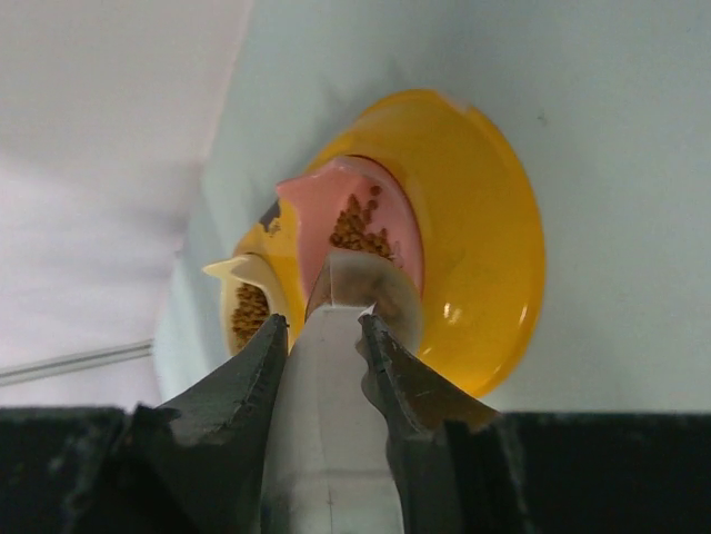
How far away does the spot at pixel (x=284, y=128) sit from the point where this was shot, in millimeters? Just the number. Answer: 454
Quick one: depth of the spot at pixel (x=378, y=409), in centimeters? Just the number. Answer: 9.6
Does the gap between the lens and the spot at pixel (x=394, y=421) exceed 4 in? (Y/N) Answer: N.
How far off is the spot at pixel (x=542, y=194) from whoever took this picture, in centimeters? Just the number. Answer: 24.7
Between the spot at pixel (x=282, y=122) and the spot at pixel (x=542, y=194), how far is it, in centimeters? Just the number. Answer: 28.4
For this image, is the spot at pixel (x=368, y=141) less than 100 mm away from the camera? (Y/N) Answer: N.
